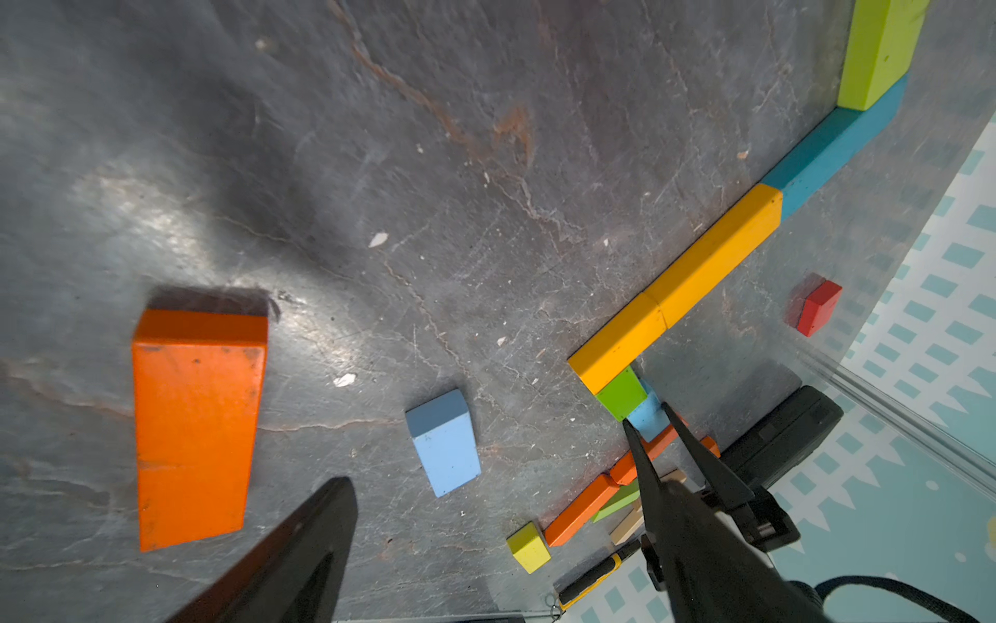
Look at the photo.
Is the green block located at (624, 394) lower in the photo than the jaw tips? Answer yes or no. no
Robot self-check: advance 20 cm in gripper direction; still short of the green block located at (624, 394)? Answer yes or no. no
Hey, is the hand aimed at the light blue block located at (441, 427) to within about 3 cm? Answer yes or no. no
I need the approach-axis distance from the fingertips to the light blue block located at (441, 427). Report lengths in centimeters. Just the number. 5.8
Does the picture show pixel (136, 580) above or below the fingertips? below
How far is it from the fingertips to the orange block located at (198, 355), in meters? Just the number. 0.091
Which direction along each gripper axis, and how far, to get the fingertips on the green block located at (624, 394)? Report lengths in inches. right 3.3, down 2.9, forward 4.9
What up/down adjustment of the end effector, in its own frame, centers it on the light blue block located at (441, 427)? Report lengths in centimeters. down 3.4
